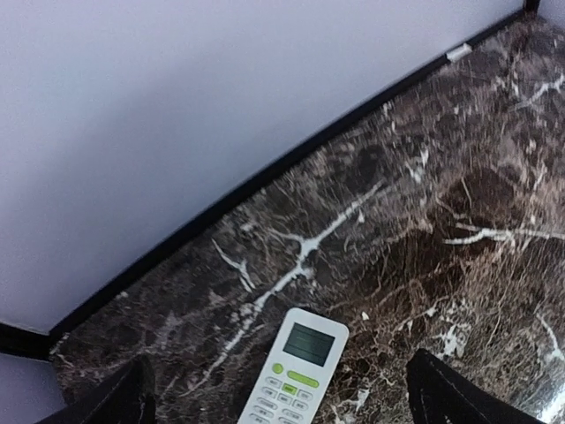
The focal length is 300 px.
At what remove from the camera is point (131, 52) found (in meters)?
0.185

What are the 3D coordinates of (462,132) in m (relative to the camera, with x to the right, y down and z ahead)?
(0.223, -0.097, 0.306)

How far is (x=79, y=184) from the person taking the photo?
231 millimetres

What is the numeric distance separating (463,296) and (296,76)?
0.879ft

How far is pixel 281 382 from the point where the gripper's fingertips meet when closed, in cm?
15.3

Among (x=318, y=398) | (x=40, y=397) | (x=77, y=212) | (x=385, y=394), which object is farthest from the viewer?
(x=40, y=397)

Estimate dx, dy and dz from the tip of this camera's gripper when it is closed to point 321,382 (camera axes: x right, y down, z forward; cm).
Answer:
(3.5, 8.1, 12.2)

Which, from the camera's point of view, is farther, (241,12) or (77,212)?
(77,212)

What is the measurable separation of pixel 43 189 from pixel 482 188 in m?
0.426

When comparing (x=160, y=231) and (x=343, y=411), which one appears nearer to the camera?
(x=343, y=411)

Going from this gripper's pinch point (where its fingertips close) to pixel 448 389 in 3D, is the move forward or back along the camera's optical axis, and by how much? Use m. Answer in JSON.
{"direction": "back", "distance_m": 0.023}

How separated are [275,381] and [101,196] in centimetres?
22.8

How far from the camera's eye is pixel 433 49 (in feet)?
1.228

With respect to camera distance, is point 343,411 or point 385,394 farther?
point 343,411

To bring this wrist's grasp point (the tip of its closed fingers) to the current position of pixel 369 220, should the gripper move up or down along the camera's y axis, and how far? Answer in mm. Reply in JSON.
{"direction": "up", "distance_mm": 47}

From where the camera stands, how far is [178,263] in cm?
31.2

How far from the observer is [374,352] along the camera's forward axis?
229mm

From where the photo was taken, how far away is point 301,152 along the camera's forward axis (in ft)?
1.152

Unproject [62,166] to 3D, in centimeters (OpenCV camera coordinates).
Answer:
(-18.0, -3.9, 21.1)

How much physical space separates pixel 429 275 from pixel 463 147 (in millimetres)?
161

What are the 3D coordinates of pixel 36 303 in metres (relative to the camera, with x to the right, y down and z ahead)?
(-0.297, 0.112, 0.284)

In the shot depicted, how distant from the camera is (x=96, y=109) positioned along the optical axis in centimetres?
19.9

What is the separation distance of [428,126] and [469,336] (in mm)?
236

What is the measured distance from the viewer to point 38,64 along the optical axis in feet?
0.480

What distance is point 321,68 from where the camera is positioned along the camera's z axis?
0.299 meters

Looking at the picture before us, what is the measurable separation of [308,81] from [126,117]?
0.188 m

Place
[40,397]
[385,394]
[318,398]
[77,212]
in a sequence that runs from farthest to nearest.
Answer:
[40,397], [77,212], [318,398], [385,394]
